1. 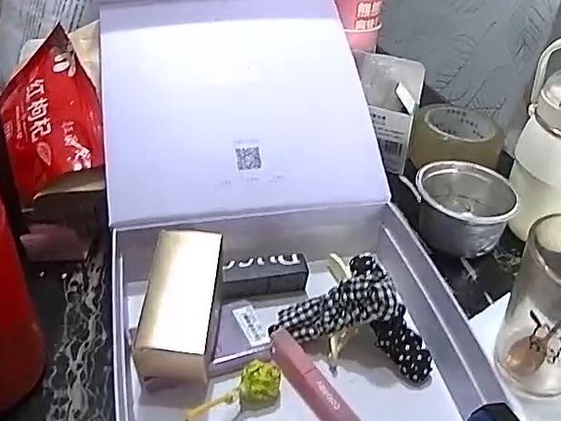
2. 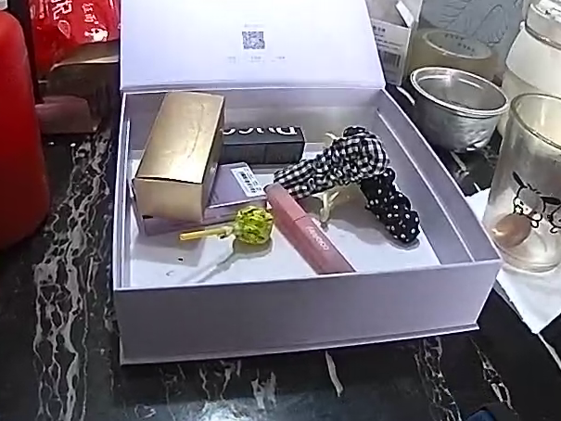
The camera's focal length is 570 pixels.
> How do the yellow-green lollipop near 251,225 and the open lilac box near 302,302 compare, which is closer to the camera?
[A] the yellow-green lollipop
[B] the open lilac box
B
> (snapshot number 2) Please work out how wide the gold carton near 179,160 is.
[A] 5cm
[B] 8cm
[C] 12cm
A
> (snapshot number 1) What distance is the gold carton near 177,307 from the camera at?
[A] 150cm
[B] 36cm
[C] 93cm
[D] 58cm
B
